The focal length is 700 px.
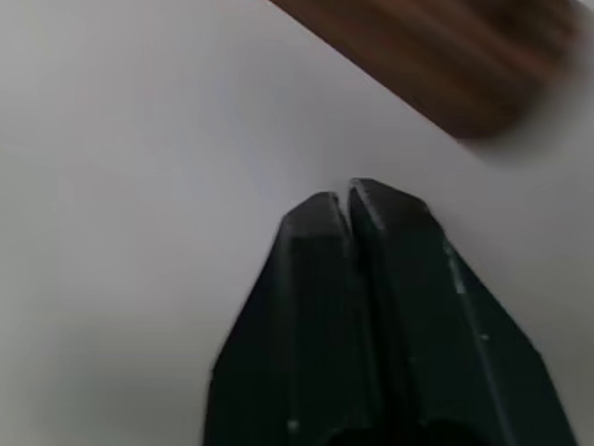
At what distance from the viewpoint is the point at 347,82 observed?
127 millimetres

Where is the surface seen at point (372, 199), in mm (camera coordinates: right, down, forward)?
(9, -3, 83)

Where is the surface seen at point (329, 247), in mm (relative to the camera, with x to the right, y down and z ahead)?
(4, 3, 76)

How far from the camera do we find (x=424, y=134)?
0.123 metres

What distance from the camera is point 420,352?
0.205 ft

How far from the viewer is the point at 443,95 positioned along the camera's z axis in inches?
4.86

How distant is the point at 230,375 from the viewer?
0.064 metres

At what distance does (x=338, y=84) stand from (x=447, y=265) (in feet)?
0.210

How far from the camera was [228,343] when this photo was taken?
0.067 m

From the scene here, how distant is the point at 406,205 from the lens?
0.080 m

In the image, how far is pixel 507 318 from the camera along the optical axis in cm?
6.9

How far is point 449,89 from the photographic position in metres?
0.123

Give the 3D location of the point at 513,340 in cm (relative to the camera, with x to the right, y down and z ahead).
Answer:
(2.0, 1.1, 6.6)
